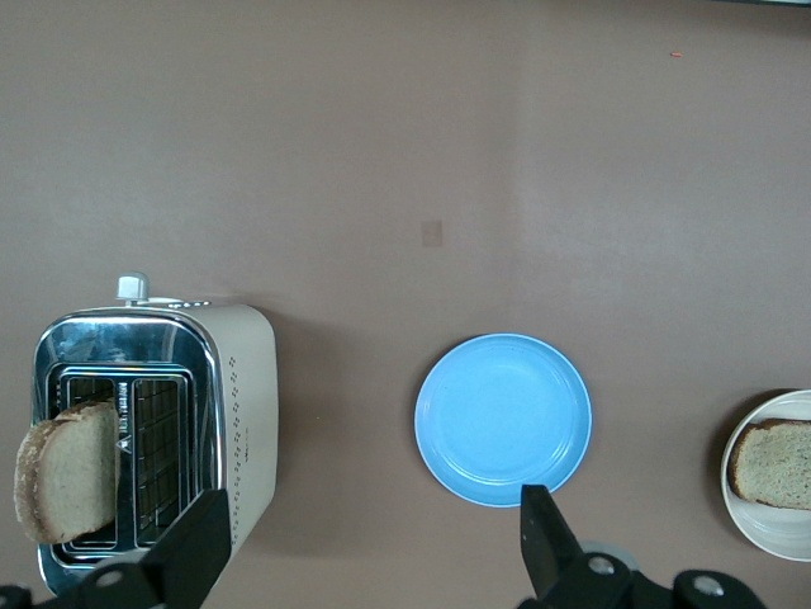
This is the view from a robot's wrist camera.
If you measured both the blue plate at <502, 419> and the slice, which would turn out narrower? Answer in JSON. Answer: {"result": "slice"}
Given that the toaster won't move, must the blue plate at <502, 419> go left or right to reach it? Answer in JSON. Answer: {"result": "left"}
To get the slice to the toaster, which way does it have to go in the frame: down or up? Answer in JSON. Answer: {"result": "up"}
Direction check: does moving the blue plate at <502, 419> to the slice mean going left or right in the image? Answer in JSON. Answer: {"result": "left"}
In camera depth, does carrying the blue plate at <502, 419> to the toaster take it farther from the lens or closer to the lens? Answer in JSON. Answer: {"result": "closer"}
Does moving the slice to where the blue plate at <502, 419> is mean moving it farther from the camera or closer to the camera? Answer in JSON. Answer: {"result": "farther"}
